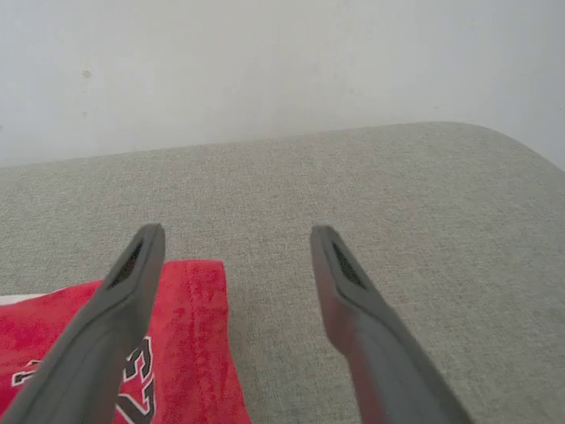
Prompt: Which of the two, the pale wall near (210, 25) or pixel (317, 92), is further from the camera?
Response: Pixel (317, 92) is the more distant one.

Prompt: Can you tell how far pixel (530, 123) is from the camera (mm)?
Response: Maybe 562 mm.

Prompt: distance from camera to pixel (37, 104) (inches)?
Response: Around 16.7 in.

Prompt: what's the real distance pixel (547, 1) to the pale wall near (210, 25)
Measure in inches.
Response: Around 15.2 in.

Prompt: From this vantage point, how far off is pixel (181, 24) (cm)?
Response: Around 39.9 cm.

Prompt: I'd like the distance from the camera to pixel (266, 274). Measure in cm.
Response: That's 23.3 cm.

